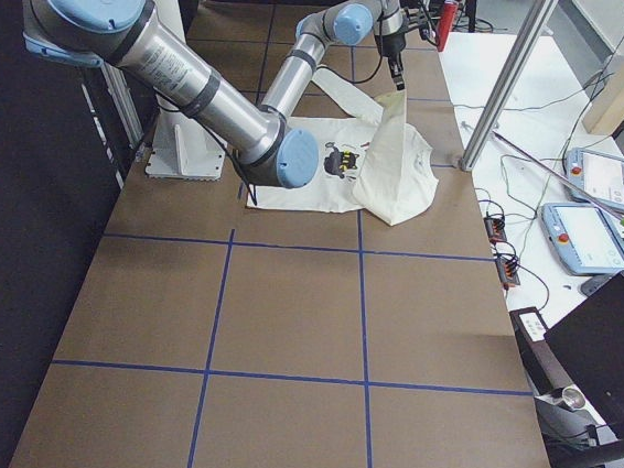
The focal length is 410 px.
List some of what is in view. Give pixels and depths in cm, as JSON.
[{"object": "black monitor on stand", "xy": [582, 369], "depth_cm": 92.7}, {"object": "wooden board", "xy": [616, 99], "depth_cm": 159.2}, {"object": "aluminium frame post", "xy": [537, 18], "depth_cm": 101.5}]
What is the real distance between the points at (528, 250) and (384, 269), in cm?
55.4
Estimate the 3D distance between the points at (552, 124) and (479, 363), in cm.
130.2
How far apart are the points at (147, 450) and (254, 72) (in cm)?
154.3
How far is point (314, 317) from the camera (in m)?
1.11
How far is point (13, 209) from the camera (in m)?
0.92
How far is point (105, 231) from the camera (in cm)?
127.9
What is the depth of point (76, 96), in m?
1.14
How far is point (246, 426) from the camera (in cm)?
94.7
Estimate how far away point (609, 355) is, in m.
0.84
